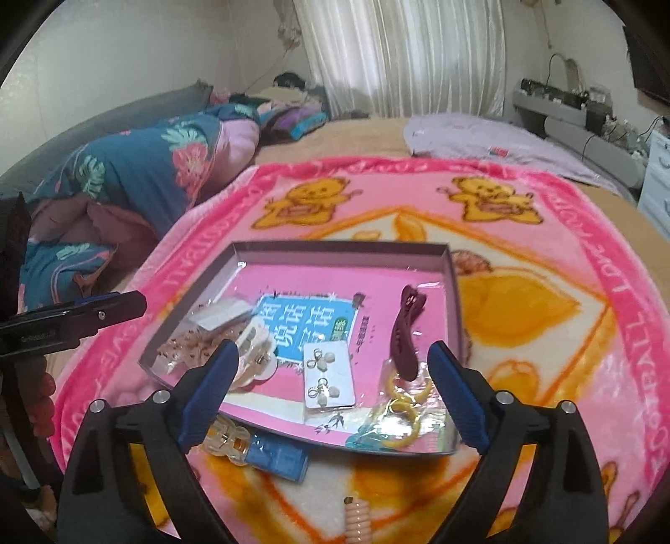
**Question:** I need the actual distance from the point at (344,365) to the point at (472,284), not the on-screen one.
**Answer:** About 17.9 cm

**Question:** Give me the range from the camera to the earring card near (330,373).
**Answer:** About 20.7 cm

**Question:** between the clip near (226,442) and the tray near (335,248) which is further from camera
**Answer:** The tray

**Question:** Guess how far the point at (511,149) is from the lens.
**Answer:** About 61.3 cm

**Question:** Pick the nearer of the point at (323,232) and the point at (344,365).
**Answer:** The point at (344,365)

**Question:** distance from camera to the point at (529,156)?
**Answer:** About 55.3 cm

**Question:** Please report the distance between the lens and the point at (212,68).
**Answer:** About 164.6 cm

